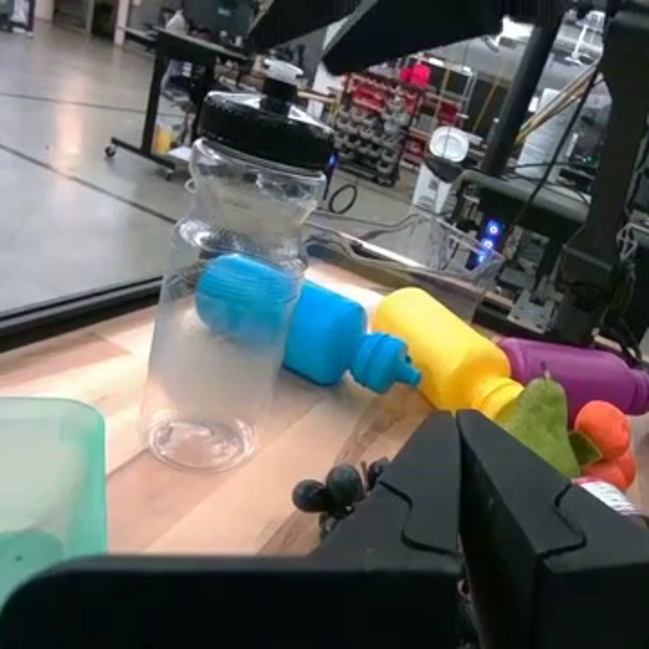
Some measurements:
What vertical jog, in the gripper's own frame, puts the fingertips in line with the black cap in m? No need to be exact.
up: 0.05
from the fingertips, is the yellow bottle @ 460,361 under 0.17 m away
(Y/N)
N
Quick one: lateral offset from the jaws to the blue bottle @ 332,348 in m? No need to be exact.
left: 0.07
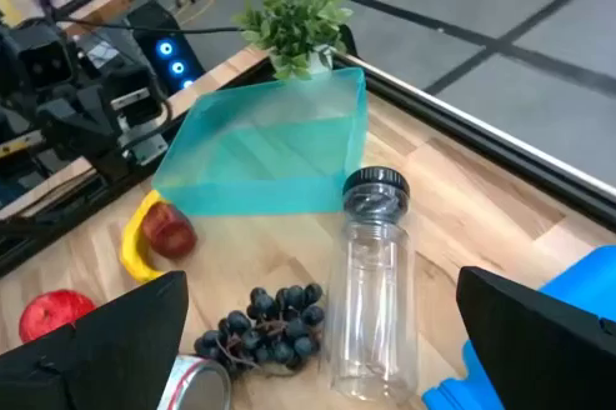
What vertical jog, in the gripper's own frame, puts the fingertips in line with the bottle @ 369,336 in m? No need to be exact.
down: 0.13
from the fingertips, is the black lid under 0.48 m away
(Y/N)
Y
Quick one: lateral offset from the jaws to the bottle @ 369,336 in m? No need to be exact.
right: 0.04
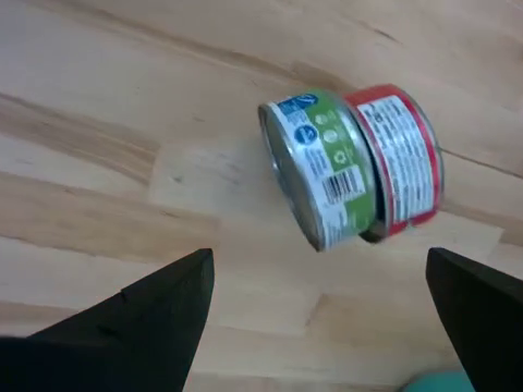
What vertical jog, in the gripper's own frame, puts the fingertips in line with the red can @ 392,121 in m? No need to be exact.
up: 0.03
from the fingertips, is the olive-green labelled can @ 315,142 under 0.1 m away
(Y/N)
Y
Quick one: lateral offset from the jaws to the red can @ 392,121 in m? No need to be exact.
right: 0.04
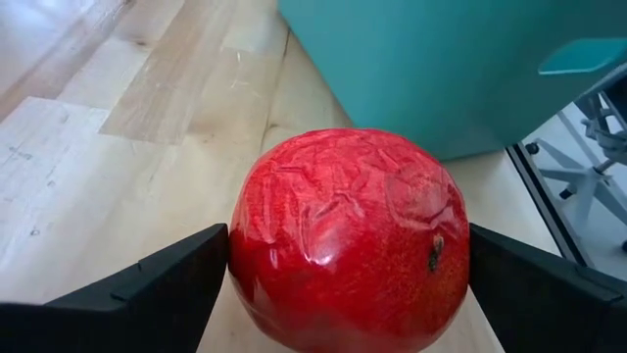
What vertical jog, in the gripper's own frame, puts the fingertips in line with the teal bin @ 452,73 in m? No need to be exact.
up: 0.05
from the fingertips, is the red round fruit under 0.02 m away
(Y/N)
N
Quick one: lateral offset from the jaws to the teal bin in m? No need to be exact.
right: 0.05
